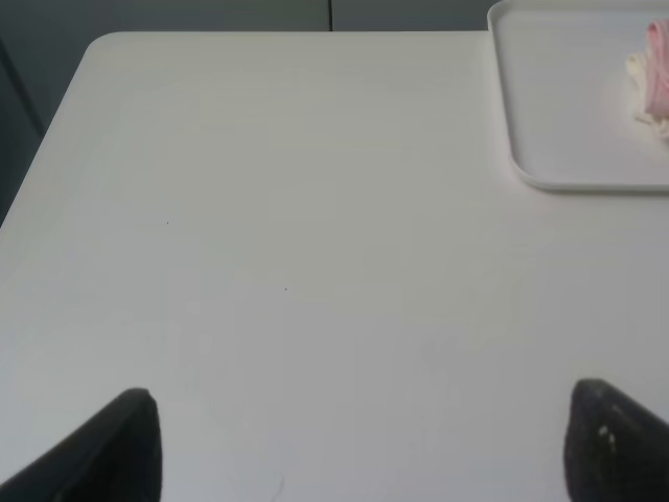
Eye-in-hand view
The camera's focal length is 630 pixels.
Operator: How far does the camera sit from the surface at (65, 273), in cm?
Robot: 47.1 cm.
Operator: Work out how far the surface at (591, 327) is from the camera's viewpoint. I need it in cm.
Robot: 43.7 cm.
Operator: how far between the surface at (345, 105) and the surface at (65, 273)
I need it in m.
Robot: 0.286 m.
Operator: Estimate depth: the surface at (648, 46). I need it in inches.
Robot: 21.7 in.
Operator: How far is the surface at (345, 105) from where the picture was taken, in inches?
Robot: 23.4 in.
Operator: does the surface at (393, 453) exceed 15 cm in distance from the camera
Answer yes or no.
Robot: Yes.
